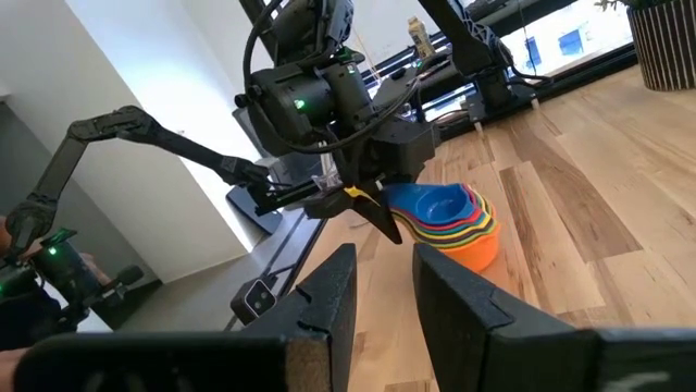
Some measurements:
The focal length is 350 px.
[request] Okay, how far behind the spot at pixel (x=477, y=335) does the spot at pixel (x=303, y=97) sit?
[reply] 25.6cm
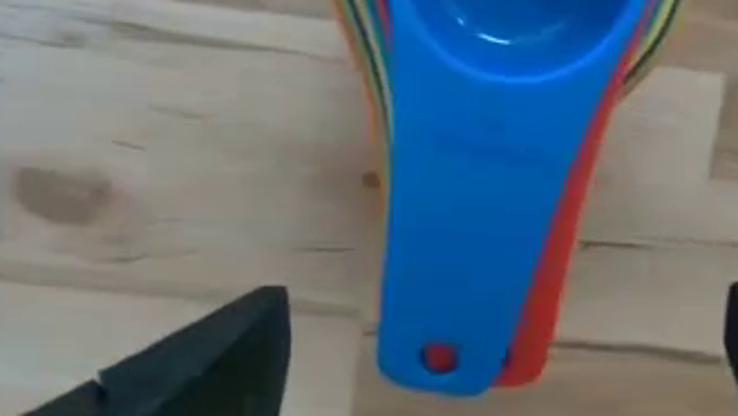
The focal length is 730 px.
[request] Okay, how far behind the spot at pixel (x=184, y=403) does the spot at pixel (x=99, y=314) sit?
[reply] 17.7cm
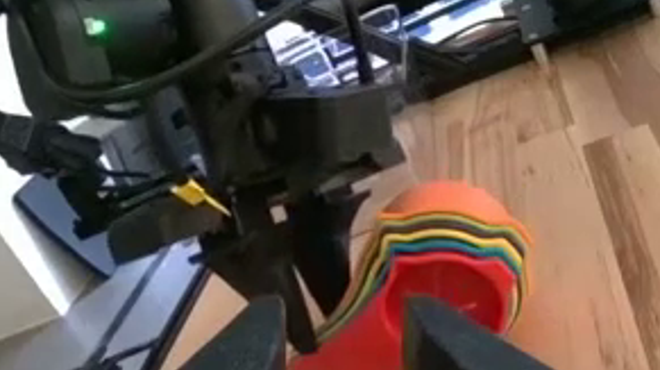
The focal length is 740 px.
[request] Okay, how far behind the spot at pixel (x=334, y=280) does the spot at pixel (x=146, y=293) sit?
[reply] 264.9cm
